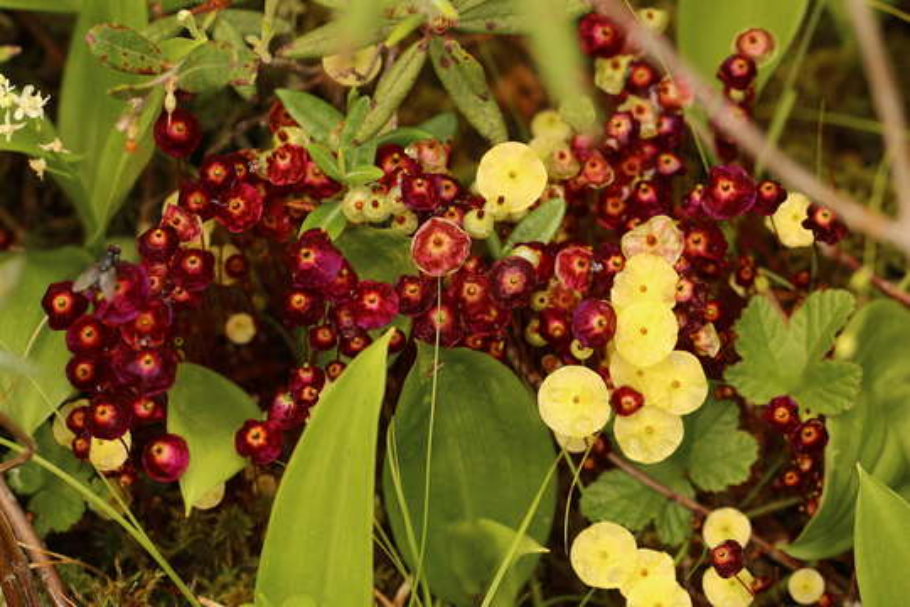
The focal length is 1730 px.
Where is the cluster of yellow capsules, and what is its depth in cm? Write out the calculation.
Location: (636, 358)
Edges: (619, 445), (669, 218)
Apparent span = √((669 - 619)² + (445 - 218)²) = 232 px
Physical span ≈ 3.9 cm
Distance from the camera = focal length · physical span / apparent span = 1730 · 3.9 / 232 = 29.1 cm
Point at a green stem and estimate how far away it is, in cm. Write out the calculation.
Location: (772, 506)
Edges: (745, 515), (801, 498)
Apparent span = √((801 - 745)² + (515 - 498)²) = 59 px
Physical span ≈ 1.1 cm
Distance from the camera = focal length · physical span / apparent span = 1730 · 1.1 / 59 = 32.3 cm
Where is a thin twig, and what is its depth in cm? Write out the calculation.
Location: (698, 508)
Edges: (607, 456), (799, 567)
Apparent span = √((799 - 607)² + (567 - 456)²) = 222 px
Physical span ≈ 3.9 cm
Distance from the camera = focal length · physical span / apparent span = 1730 · 3.9 / 222 = 30.4 cm
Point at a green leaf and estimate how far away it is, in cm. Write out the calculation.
Location: (678, 472)
Edges: (592, 520), (747, 432)
Apparent span = √((747 - 592)² + (520 - 432)²) = 178 px
Physical span ≈ 3.2 cm
Distance from the camera = focal length · physical span / apparent span = 1730 · 3.2 / 178 = 31.1 cm
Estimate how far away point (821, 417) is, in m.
0.31
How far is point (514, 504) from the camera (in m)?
0.30
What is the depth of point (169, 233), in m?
0.29
